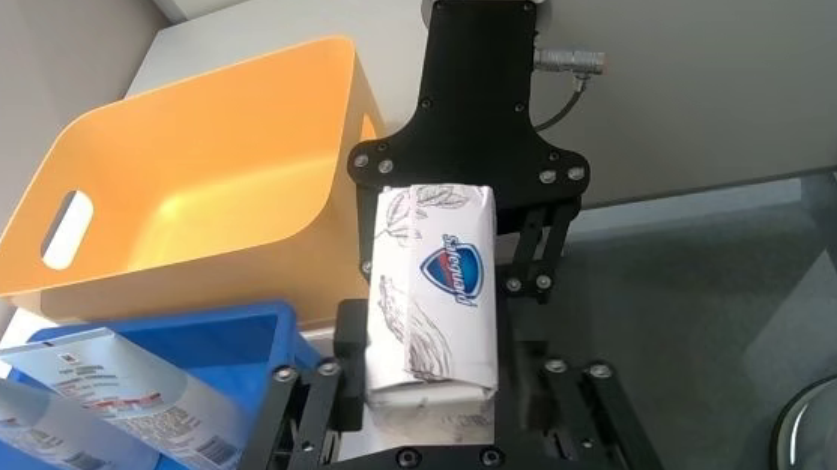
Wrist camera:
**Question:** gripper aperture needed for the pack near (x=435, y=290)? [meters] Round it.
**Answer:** 0.03 meters

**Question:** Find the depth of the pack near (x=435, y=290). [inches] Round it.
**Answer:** 6 inches

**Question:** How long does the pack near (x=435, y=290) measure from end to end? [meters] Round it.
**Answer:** 0.07 meters

